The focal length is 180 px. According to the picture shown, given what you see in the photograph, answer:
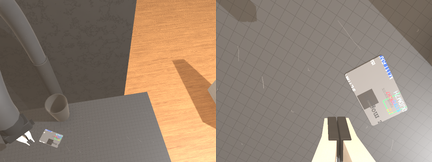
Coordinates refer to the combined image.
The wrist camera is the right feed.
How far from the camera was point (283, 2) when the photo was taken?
21.4 cm

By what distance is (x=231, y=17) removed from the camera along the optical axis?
0.221 meters

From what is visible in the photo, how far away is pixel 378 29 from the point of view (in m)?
0.219

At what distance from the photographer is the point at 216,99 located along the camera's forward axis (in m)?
0.250

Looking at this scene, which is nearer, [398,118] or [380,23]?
[380,23]

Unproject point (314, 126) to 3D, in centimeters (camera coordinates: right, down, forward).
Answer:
(-1.3, 6.5, 25.7)

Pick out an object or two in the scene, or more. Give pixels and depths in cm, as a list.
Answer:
- card [376,90]: 23.9 cm

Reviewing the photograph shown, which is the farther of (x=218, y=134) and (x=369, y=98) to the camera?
(x=218, y=134)

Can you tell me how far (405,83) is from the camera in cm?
23.6

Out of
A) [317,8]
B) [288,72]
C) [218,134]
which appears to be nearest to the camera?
[317,8]

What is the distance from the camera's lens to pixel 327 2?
21.3 centimetres

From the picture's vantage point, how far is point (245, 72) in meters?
0.239

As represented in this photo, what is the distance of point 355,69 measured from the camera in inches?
9.15

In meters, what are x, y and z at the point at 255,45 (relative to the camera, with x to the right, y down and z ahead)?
(-0.087, -0.045, 0.229)

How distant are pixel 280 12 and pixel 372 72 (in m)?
0.136

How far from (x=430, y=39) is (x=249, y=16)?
0.223 metres

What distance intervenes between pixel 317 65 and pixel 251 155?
6.80 inches

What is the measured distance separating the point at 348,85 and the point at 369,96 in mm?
33
